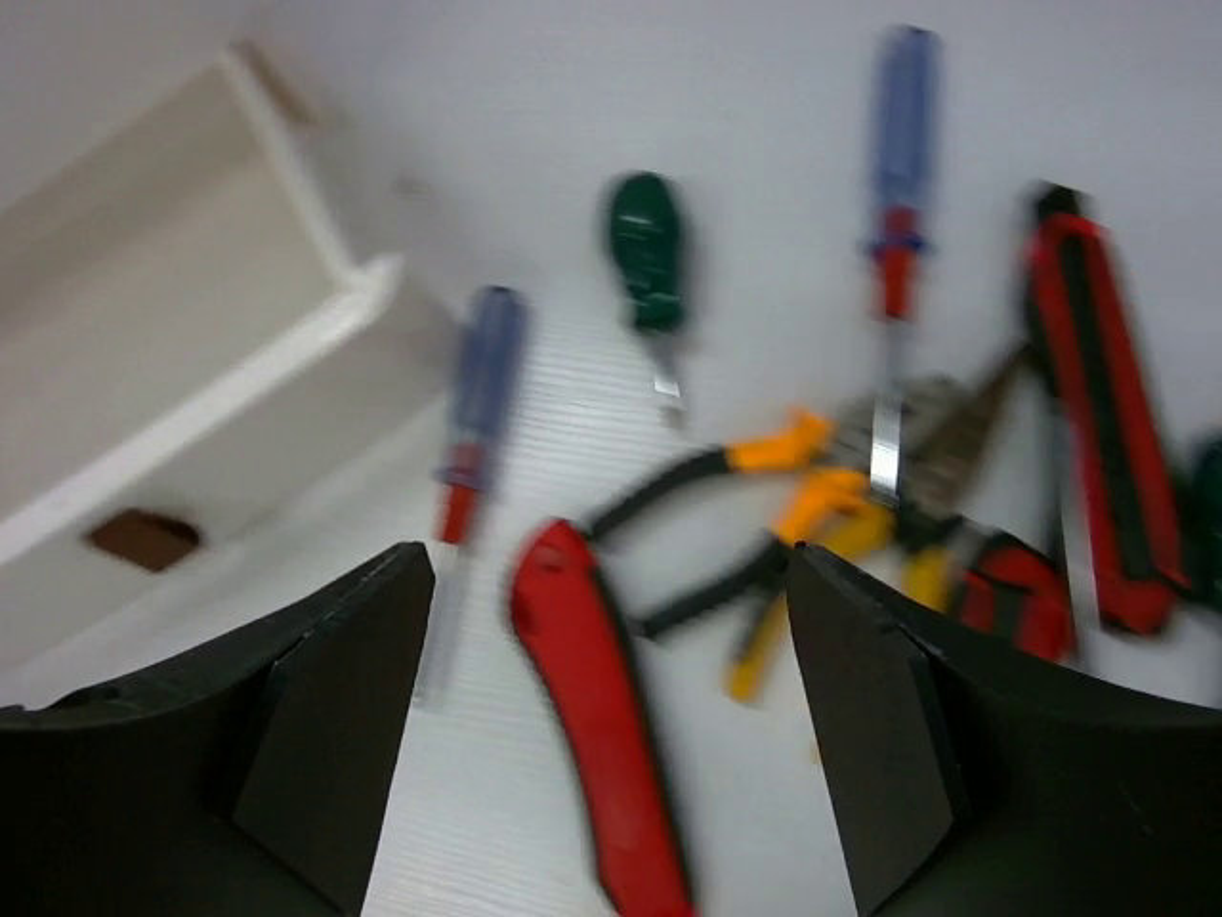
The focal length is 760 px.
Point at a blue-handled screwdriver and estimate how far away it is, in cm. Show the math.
Location: (493, 339)
Edge pixels: (422, 699), (504, 287)
Size in pixels = √((504 − 422)² + (699 − 287)²) = 420 px
Physical size ≈ 16.3 cm
Depth = focal length × physical size / size in pixels = 760 × 16.3 / 420 = 29.5 cm
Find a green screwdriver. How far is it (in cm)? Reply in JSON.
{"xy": [642, 211], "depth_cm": 28.8}
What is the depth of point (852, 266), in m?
0.282
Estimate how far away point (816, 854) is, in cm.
24.8
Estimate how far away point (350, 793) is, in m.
0.107
